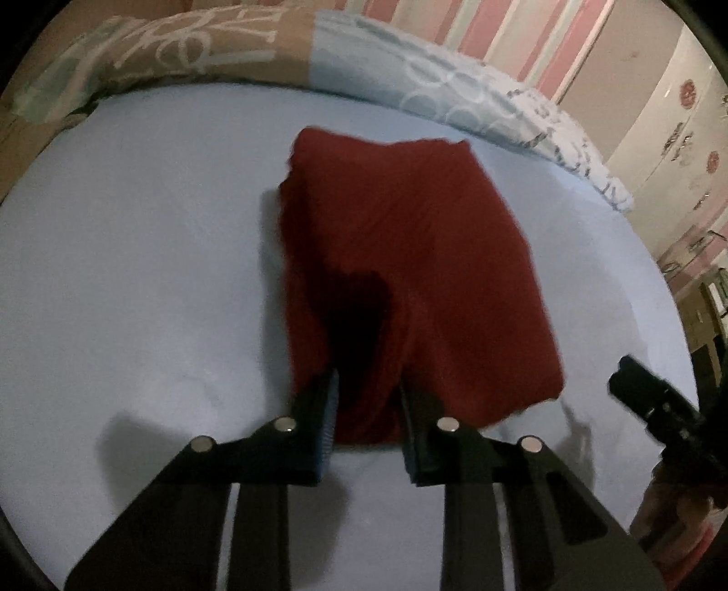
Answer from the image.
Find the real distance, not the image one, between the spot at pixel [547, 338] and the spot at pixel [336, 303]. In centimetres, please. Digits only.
15.4
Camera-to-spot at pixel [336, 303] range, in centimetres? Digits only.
15.5
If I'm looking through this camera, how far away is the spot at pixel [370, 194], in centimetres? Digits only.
17.5
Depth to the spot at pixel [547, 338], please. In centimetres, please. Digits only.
17.5
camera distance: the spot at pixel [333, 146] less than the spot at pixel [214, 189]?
yes
